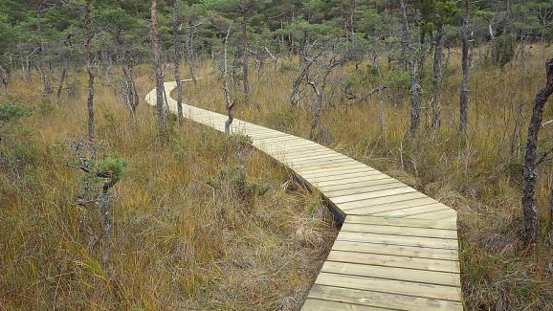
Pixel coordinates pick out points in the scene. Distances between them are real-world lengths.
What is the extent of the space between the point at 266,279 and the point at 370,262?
31.9 inches

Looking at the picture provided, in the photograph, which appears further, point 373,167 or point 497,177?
point 373,167

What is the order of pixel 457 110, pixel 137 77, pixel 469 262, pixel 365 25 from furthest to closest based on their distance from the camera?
pixel 137 77, pixel 365 25, pixel 457 110, pixel 469 262

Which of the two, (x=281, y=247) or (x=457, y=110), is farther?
(x=457, y=110)

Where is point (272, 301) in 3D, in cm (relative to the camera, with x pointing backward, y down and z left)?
(-266, 105, 3)

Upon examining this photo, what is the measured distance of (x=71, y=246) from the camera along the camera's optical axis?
2875 mm

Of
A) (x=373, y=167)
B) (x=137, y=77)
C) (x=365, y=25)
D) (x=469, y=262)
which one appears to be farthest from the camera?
(x=137, y=77)

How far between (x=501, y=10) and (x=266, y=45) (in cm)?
1159

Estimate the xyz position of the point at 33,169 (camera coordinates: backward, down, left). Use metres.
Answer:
(-4.88, 0.19, 3.24)

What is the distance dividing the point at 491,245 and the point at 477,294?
2.27 ft

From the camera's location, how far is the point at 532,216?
2.89 m

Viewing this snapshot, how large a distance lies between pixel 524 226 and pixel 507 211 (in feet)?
2.10

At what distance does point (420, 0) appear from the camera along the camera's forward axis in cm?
818

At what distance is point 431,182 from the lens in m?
4.71

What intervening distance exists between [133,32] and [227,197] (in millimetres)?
17501

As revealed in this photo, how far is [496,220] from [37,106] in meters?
13.0

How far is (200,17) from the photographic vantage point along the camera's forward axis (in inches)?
669

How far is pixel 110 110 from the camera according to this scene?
394 inches

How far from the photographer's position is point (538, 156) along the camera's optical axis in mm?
4370

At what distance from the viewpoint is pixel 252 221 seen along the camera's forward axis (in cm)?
375

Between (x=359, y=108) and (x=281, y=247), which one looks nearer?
(x=281, y=247)

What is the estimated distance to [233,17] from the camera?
1774cm

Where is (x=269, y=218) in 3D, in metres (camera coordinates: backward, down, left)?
(-3.84, 0.66, 0.08)
